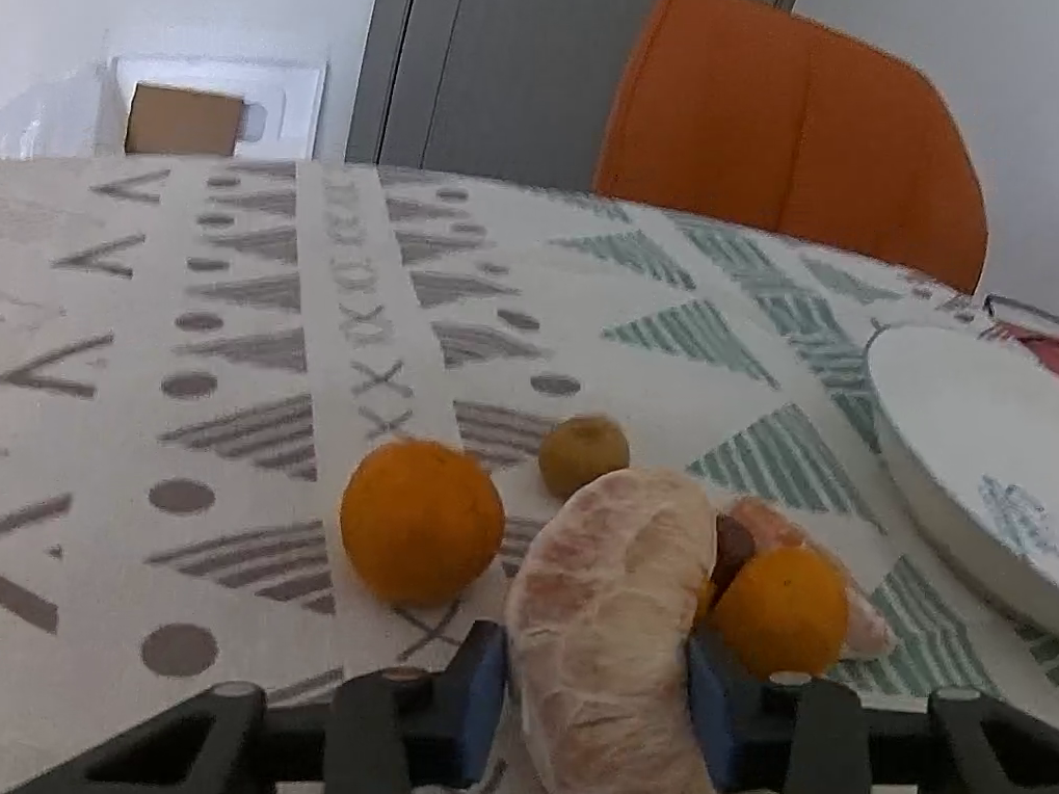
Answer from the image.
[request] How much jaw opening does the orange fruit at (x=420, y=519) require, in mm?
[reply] My estimate is 39 mm.
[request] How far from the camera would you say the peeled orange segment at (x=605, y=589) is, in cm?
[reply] I'd say 14.4 cm.
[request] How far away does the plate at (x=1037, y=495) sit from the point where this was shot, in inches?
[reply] Estimated at 12.7 in.
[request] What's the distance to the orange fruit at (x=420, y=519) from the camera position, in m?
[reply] Close to 0.175 m.
